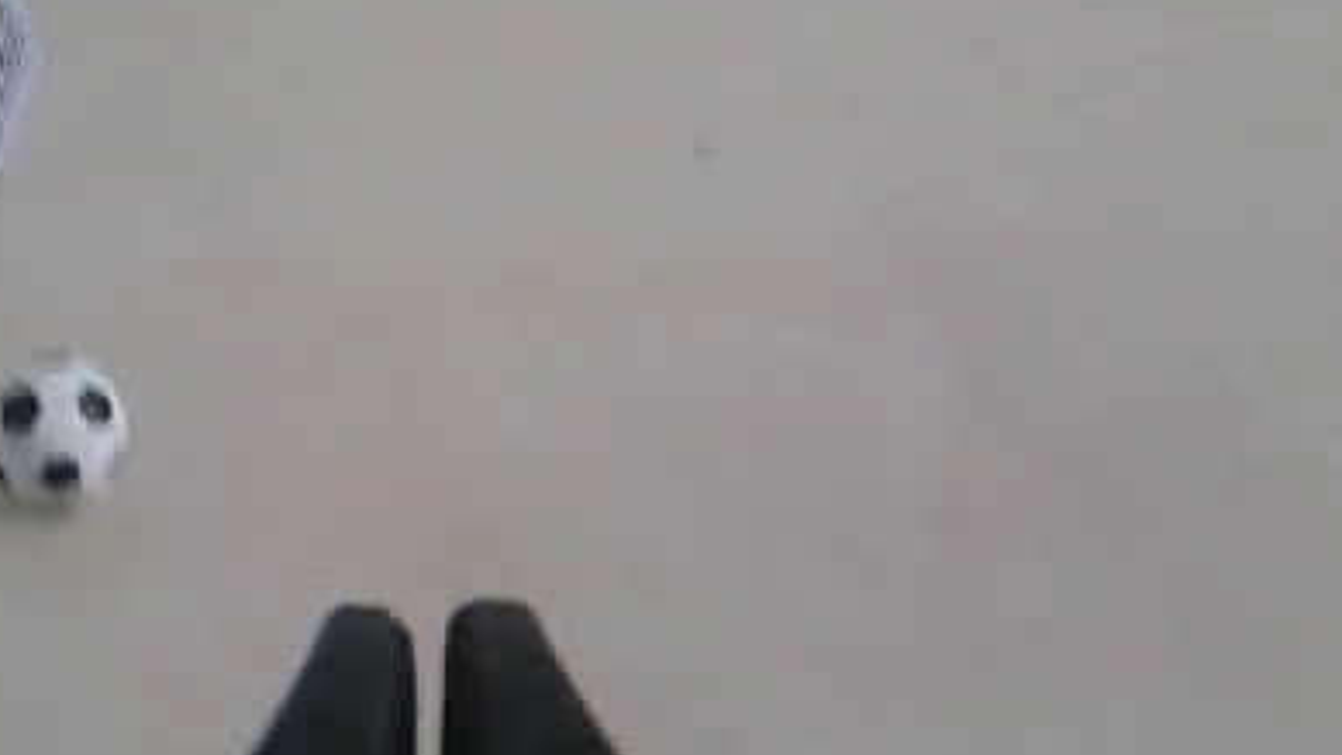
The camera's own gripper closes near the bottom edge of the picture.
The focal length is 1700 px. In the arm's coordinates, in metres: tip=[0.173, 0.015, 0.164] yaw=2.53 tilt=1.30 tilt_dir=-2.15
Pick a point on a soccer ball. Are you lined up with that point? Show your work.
Soccer ball: pixel (56, 425)
Spot straight below the gripper: below the image
Gap right in the image ≈ -0.109 m
Gap up in the image ≈ 0.236 m
Image right, in the arm's axes = (cos(yaw), sin(yaw)) = (cos(2.53), sin(2.53)) = (-0.819, 0.574)
Image up, in the arm's axes = (-sin(yaw), cos(yaw)) = (-0.574, -0.819)
Move = gap right × image right + gap up × image up = -0.109 × (-0.819, 0.574) + 0.236 × (-0.574, -0.819) = (-0.046, -0.256) m
Target = tip + move = (0.173, 0.015) + (-0.046, -0.256) = (0.127, -0.241) m
Distance to move = √((-0.046)² + (-0.256)²) = 0.260 m
Lined up (within 0.02 m)? 0.260 ≥ 0.02, so no
